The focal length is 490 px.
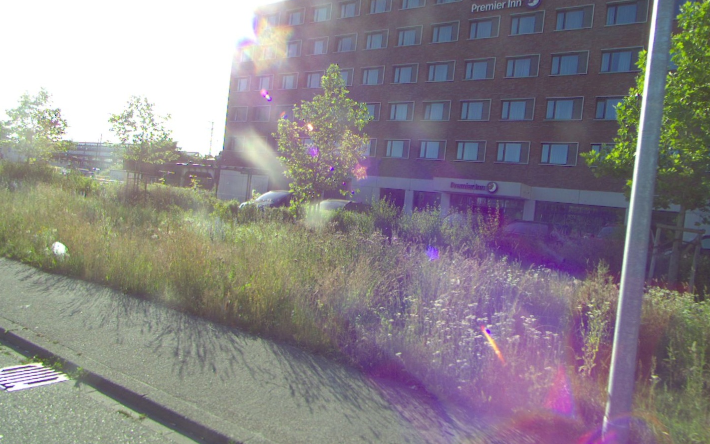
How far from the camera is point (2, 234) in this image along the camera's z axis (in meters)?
9.72

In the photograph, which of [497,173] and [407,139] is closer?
[497,173]

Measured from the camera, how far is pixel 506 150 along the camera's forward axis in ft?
117

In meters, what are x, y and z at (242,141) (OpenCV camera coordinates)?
(-11.59, -8.01, 51.47)

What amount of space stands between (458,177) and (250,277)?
32.2 metres

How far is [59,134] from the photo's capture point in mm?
27001

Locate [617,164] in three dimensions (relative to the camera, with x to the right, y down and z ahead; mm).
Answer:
(5798, -1219, 10637)

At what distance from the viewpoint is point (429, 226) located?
528 inches

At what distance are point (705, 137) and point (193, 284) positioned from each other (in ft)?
35.4

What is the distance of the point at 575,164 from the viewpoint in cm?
3278

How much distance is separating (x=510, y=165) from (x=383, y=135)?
443 inches

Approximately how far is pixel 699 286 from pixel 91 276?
39.3ft

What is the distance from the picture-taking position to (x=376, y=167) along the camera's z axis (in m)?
41.8

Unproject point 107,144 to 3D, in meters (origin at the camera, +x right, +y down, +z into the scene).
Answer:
(-10.72, -3.23, 21.82)

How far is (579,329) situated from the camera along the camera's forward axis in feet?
20.9

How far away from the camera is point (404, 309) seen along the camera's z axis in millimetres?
6670

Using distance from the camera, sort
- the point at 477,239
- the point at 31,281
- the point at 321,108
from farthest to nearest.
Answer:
the point at 321,108
the point at 477,239
the point at 31,281

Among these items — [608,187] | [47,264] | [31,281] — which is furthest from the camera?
[608,187]

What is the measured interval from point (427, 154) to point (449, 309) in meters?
35.7

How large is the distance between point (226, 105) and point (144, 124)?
32049mm

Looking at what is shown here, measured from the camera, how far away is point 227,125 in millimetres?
52716

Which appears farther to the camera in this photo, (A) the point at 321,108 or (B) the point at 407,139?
(B) the point at 407,139

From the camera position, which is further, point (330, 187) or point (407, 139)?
point (407, 139)
